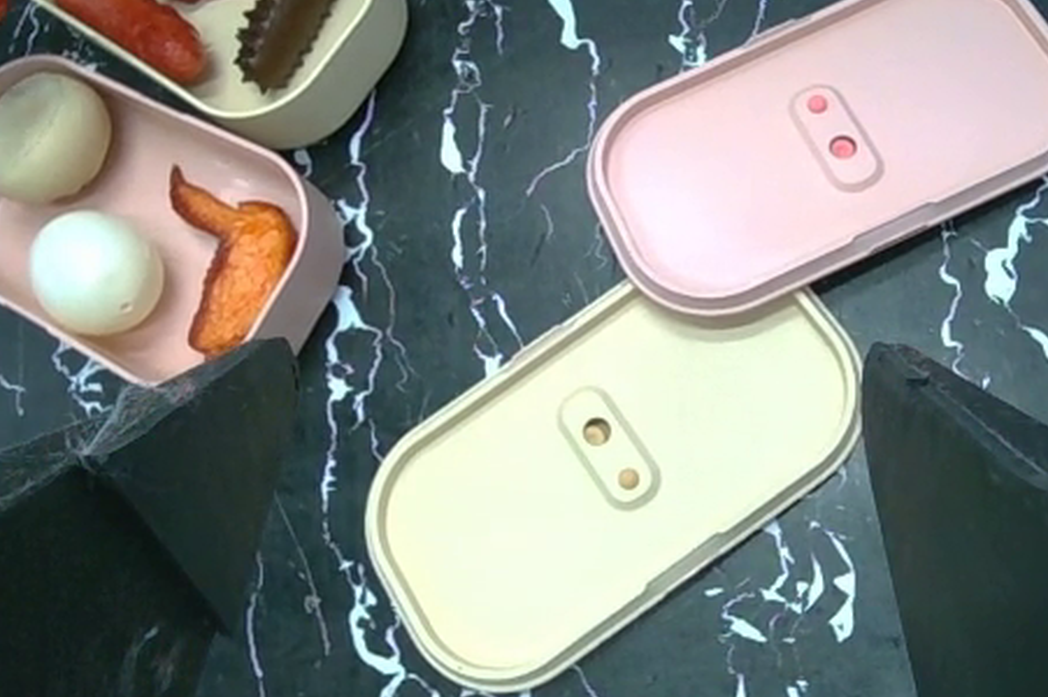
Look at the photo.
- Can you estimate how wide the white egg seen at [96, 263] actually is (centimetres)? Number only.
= 4.9
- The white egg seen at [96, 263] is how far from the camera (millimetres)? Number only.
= 390
